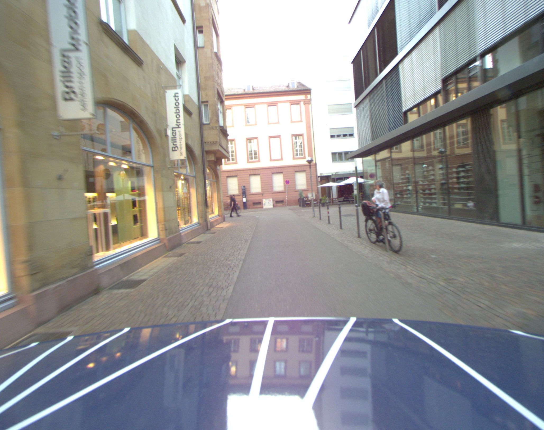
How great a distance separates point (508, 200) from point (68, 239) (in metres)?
10.9

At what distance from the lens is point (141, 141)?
6.30 meters

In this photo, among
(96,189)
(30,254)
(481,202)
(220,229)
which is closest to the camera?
(30,254)

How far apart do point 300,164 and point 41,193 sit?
26.4 meters

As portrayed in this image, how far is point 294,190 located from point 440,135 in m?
19.2

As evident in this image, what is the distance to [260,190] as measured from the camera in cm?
2874

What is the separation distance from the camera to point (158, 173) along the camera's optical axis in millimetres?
6771

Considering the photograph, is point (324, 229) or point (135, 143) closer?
point (135, 143)

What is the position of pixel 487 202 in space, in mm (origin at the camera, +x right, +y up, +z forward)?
(6844, 424, 7628)

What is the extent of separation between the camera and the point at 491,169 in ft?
24.1

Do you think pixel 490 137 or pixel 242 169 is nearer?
pixel 490 137

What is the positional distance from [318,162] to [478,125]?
21.0m

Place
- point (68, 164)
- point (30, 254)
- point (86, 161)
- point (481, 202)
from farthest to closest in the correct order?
point (481, 202) → point (86, 161) → point (68, 164) → point (30, 254)

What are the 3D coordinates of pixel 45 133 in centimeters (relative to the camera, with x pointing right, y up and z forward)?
(-323, 117, 335)

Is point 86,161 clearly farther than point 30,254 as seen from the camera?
Yes

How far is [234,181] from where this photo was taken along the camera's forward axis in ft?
93.9

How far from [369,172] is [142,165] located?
2688 centimetres

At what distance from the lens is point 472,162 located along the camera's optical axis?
7.92m

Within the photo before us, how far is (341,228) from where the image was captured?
10664mm

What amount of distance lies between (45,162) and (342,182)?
2613 centimetres

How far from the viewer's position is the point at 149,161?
21.8 feet

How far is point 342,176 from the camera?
28459 millimetres

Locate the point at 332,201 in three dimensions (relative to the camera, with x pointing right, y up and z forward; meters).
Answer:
(6.53, 1.48, 26.06)
